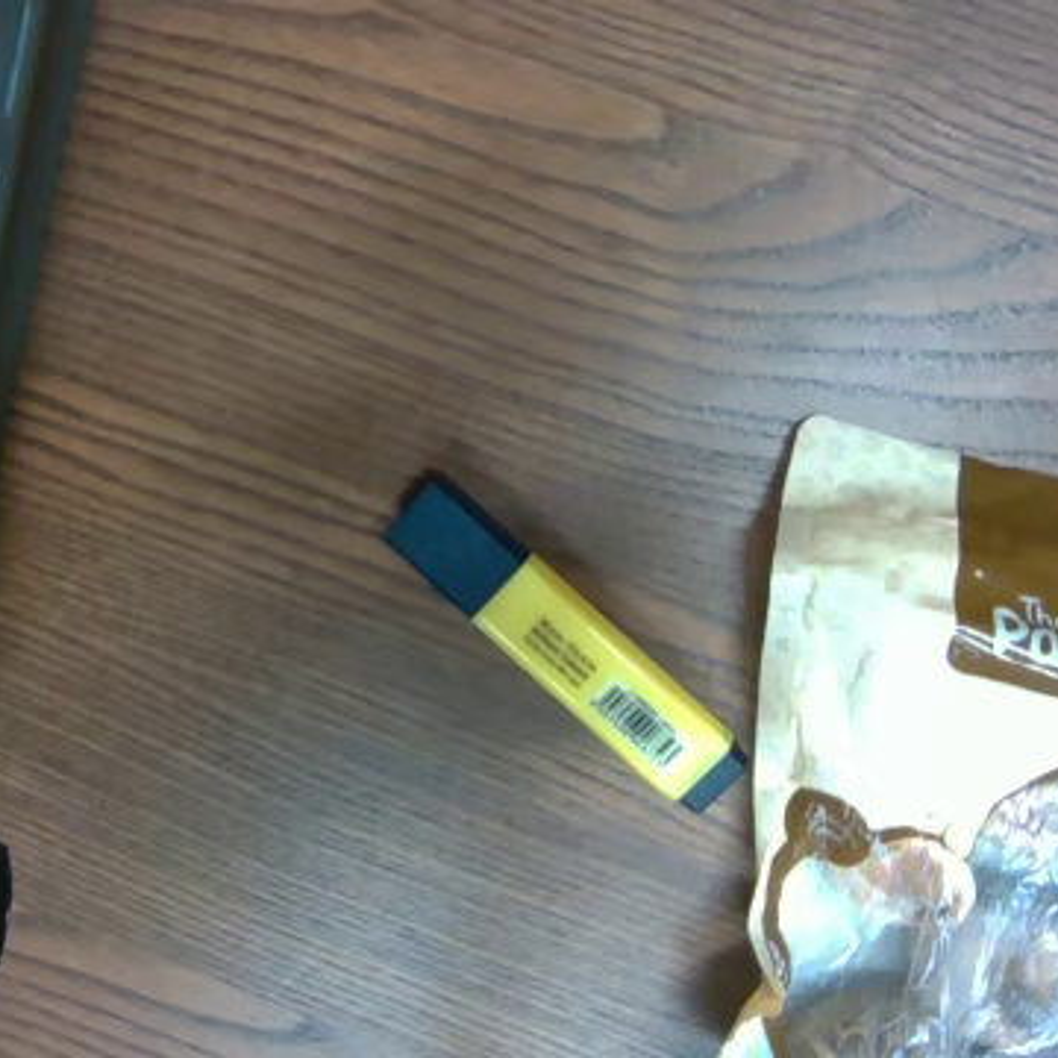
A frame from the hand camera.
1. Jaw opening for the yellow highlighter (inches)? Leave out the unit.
0.9
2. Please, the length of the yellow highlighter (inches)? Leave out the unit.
4.5
